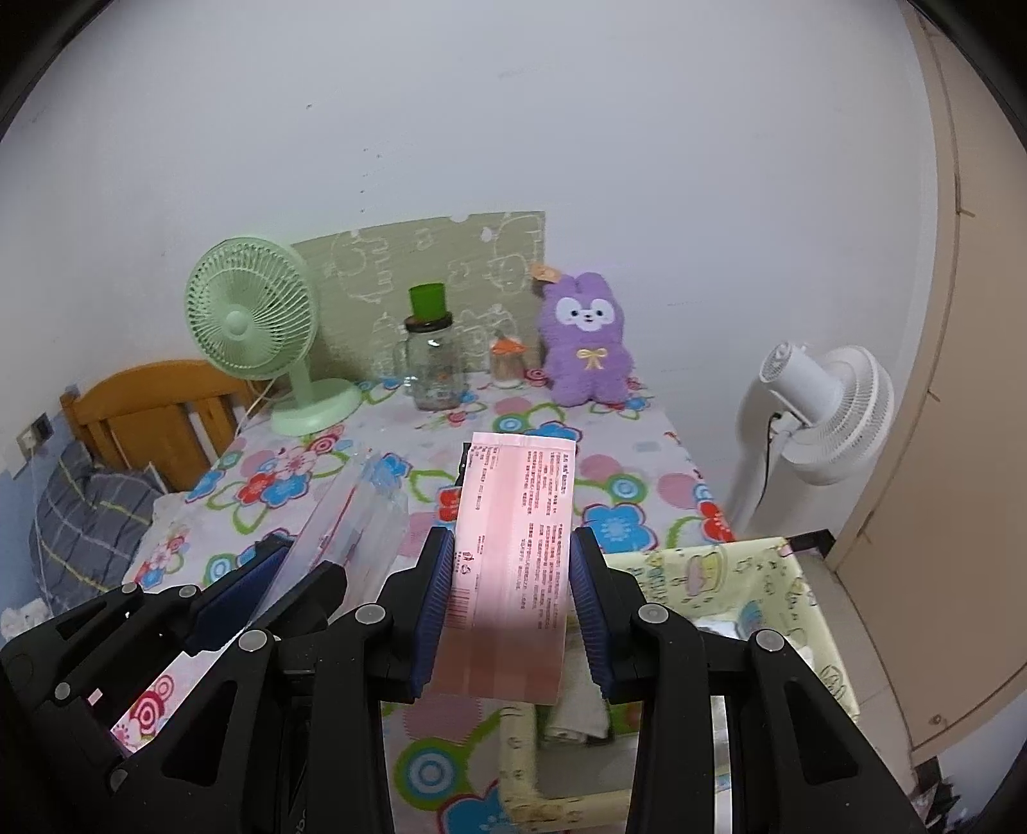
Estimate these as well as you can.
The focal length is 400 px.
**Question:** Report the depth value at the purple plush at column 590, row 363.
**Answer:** around 55.7cm

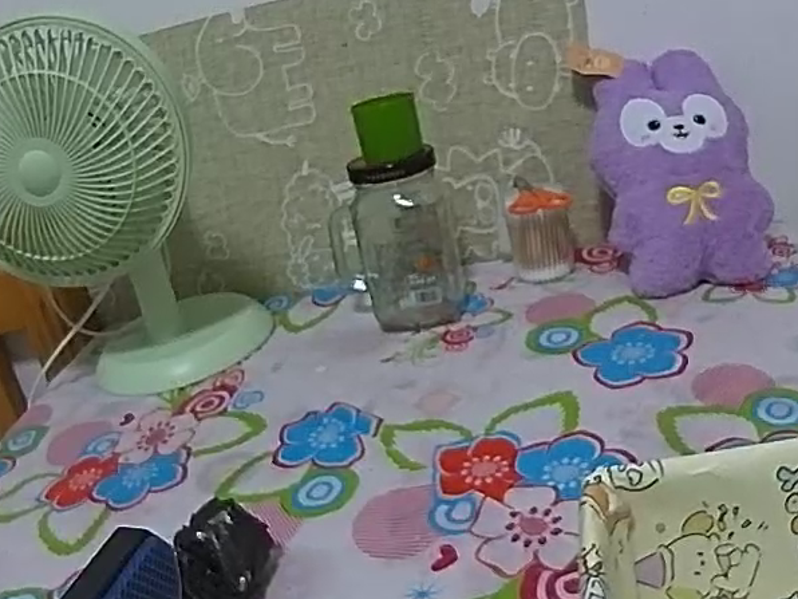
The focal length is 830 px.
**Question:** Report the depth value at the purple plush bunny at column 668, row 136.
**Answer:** around 65.4cm

